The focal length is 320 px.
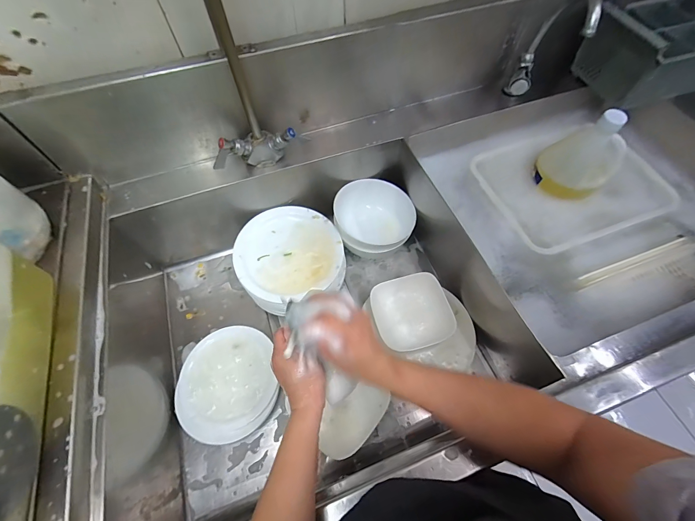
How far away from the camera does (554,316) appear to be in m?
0.577

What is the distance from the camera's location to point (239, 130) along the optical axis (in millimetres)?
643

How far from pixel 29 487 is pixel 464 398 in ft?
1.602

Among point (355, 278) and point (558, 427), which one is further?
point (355, 278)

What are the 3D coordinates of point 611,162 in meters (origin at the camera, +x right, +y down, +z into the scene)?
(0.550, -0.204, 0.660)

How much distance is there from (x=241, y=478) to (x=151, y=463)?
0.152m

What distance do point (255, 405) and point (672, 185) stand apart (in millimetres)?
1001

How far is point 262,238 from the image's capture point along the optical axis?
2.296 feet

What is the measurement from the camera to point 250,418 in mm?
587

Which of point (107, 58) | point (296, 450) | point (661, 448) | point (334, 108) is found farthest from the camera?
point (334, 108)

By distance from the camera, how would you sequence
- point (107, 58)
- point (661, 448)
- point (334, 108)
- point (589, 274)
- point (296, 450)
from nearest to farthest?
point (661, 448) → point (296, 450) → point (107, 58) → point (589, 274) → point (334, 108)

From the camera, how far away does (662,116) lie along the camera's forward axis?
0.693 m

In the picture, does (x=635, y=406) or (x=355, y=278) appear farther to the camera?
(x=635, y=406)

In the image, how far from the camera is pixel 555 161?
712mm

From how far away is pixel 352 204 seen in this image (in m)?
0.746

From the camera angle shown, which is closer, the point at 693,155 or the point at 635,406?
the point at 693,155

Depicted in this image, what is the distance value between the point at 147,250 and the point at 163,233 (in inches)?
2.02

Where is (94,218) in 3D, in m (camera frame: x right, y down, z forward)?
(-0.452, -0.074, 0.566)

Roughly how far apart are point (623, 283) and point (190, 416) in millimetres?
863

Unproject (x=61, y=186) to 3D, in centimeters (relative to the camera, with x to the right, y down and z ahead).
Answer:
(-53.1, -13.7, 58.9)

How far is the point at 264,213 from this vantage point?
717 mm

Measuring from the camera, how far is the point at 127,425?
1.736 ft

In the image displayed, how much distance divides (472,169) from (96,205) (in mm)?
791
